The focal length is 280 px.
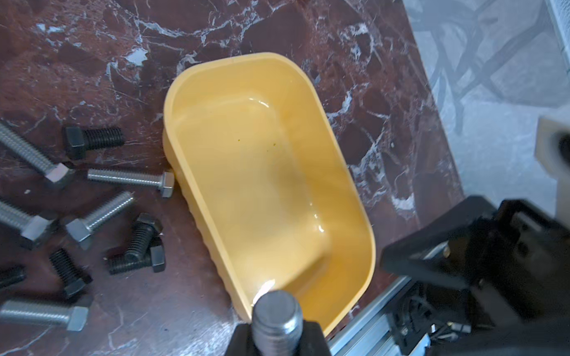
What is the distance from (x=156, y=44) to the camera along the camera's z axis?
0.902ft

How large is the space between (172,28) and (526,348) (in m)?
0.350

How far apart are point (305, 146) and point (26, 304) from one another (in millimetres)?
274

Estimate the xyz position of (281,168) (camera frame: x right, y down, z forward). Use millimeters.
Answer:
(-4, -10, 331)

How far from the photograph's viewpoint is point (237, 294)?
21.5 centimetres

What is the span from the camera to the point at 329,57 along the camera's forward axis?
0.427 m

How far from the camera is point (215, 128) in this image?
0.954 ft

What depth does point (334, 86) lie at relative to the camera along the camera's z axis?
0.421 metres

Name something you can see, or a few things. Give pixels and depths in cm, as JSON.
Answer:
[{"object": "silver bolt", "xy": [276, 314], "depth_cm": 7.8}, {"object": "yellow storage box", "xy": [260, 173], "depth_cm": 31.3}]

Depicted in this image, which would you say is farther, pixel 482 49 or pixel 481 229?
pixel 482 49

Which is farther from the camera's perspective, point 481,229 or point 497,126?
point 497,126

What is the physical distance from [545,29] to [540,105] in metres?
0.124

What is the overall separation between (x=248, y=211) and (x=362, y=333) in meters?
0.215

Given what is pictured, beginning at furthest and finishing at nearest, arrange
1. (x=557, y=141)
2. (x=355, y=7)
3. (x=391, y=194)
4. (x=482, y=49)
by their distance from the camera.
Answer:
(x=482, y=49) → (x=355, y=7) → (x=391, y=194) → (x=557, y=141)

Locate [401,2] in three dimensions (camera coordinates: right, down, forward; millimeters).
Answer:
(246, -349, 598)

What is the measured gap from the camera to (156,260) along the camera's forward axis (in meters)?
0.219

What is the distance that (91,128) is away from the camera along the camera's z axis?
21.6 cm

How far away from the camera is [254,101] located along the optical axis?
326mm
